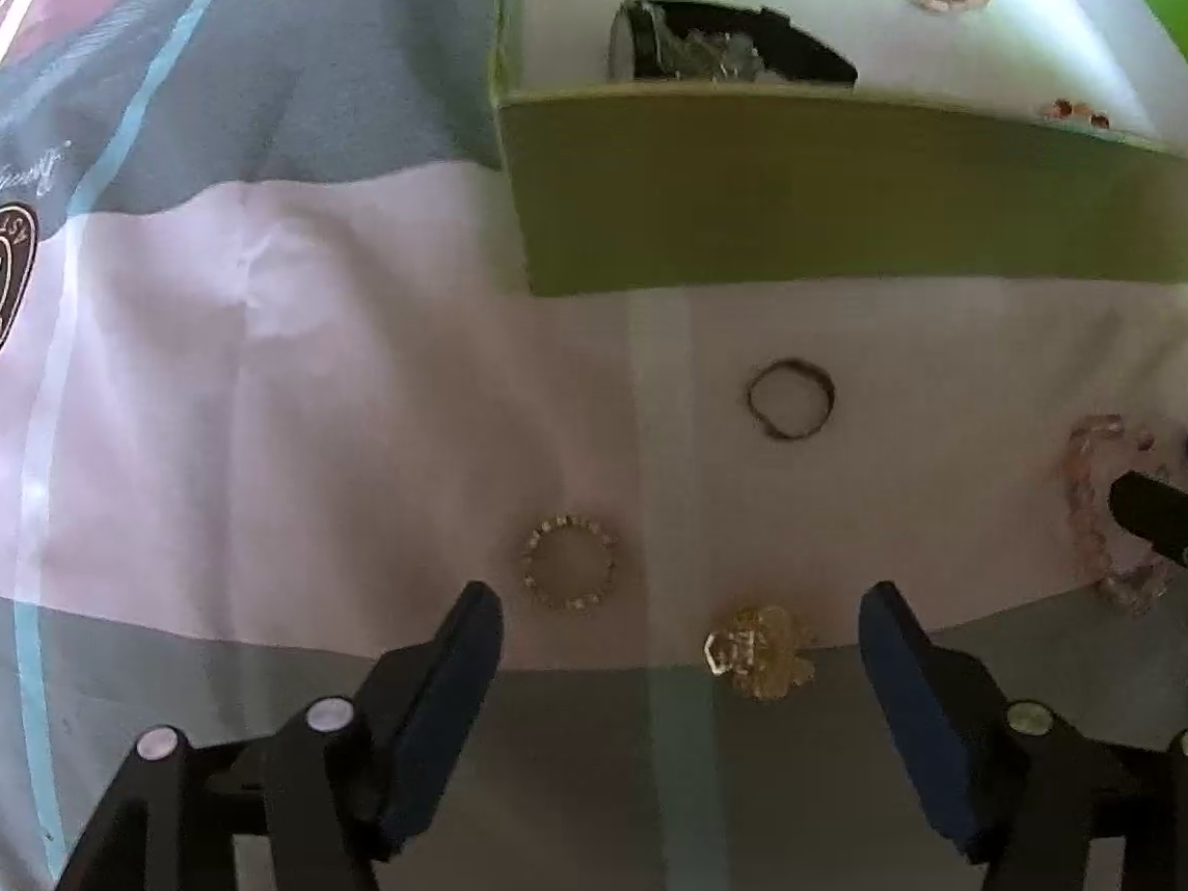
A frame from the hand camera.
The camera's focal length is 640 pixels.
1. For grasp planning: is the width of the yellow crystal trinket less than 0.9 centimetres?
no
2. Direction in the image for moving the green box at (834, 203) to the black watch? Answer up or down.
up
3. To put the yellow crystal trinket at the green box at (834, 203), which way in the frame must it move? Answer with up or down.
up
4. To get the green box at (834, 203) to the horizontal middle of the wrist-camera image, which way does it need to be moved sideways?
left
